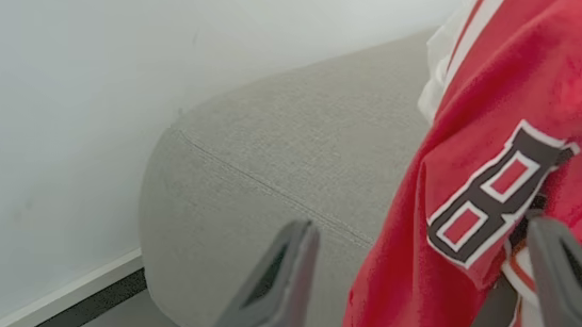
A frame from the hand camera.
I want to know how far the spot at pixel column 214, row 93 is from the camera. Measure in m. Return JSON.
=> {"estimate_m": 0.773}
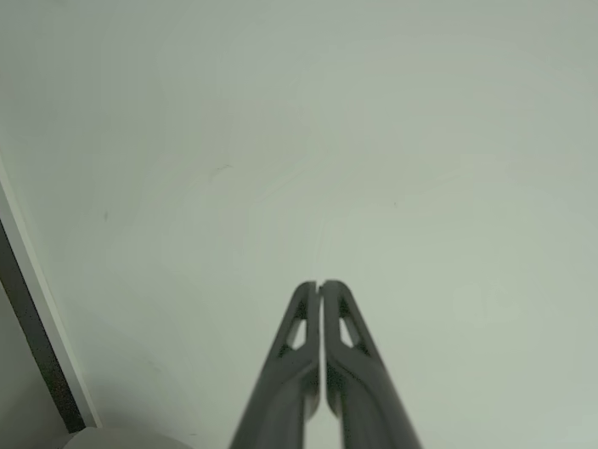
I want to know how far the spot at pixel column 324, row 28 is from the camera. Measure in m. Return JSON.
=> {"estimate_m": 0.501}
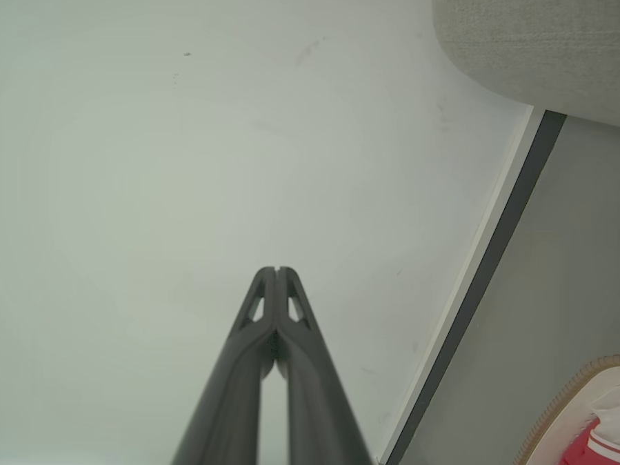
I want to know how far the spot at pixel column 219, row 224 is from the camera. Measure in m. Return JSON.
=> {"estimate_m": 0.569}
